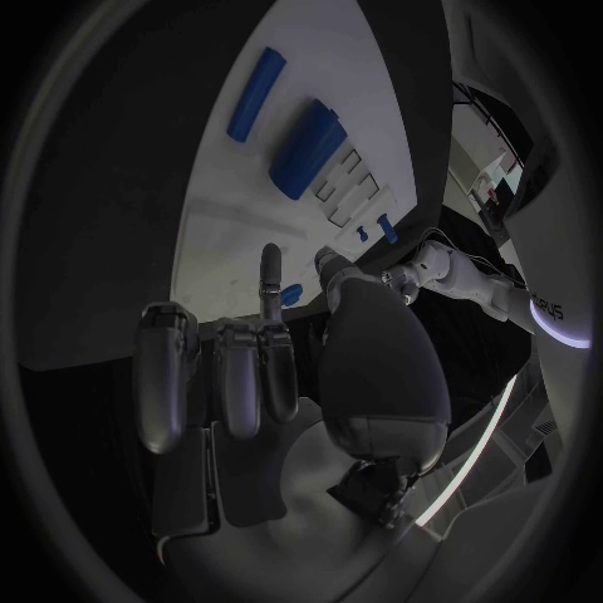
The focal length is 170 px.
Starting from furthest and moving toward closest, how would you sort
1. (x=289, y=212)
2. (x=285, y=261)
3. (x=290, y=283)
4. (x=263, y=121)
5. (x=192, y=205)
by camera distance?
(x=290, y=283), (x=285, y=261), (x=289, y=212), (x=192, y=205), (x=263, y=121)

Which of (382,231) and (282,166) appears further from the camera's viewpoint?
(382,231)

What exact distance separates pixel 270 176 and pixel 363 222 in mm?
197

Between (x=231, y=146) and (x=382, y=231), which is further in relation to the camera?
(x=382, y=231)

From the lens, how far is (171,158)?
0.273ft

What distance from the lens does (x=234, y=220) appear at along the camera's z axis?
0.143 meters

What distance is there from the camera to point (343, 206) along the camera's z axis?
0.187 meters

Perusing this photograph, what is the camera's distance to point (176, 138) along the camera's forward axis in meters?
0.075

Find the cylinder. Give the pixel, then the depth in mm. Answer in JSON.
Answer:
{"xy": [305, 151], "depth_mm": 101}

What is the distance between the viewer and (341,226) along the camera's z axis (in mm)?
214

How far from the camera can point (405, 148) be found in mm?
160

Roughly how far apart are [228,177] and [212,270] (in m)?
0.092

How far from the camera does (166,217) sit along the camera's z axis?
0.114m

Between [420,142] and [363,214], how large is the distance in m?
0.125

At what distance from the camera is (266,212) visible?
6.62 inches

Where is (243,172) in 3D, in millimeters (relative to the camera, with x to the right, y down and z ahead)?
(-44, -84, 119)

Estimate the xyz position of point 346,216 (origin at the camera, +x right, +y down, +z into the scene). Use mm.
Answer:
(63, -87, 203)

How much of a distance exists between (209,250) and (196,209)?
4.1 centimetres
